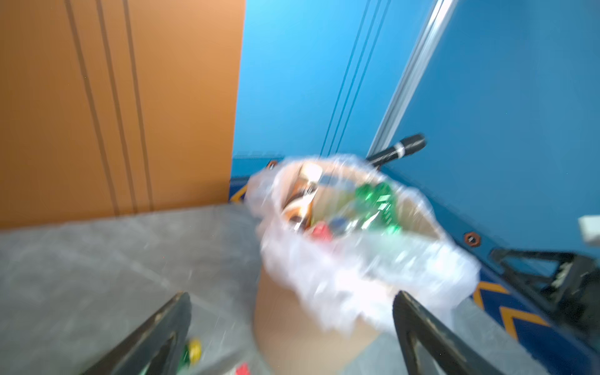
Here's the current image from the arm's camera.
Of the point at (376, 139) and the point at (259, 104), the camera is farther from the point at (376, 139).
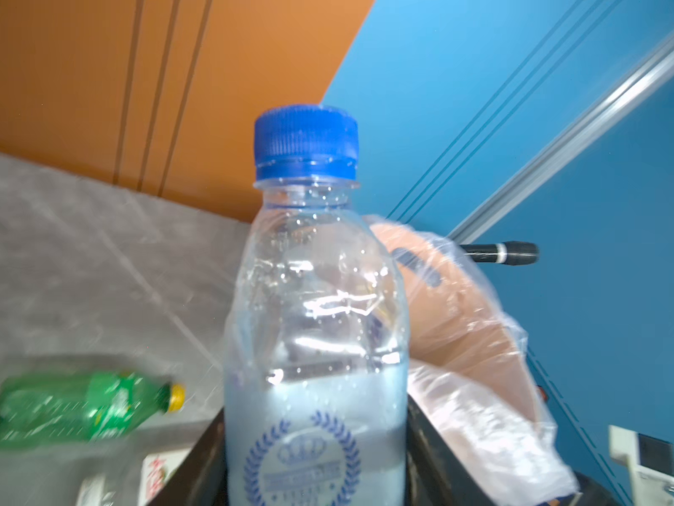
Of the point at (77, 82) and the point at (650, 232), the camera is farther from the point at (650, 232).
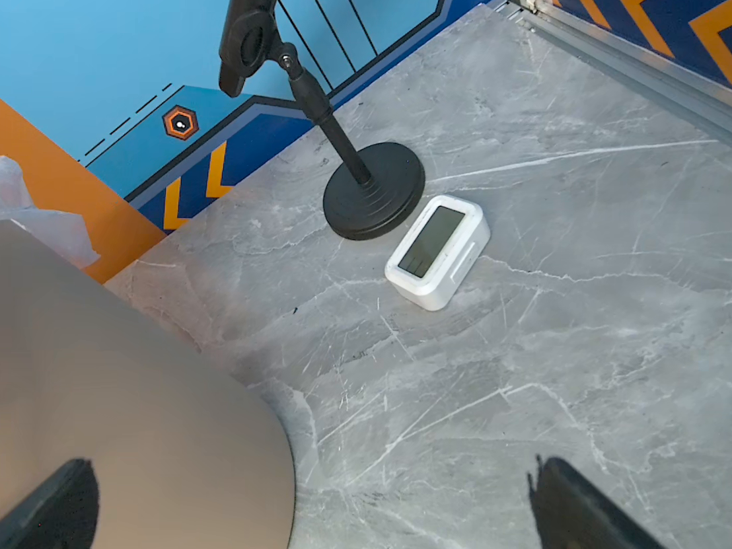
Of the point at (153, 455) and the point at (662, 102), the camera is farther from the point at (662, 102).
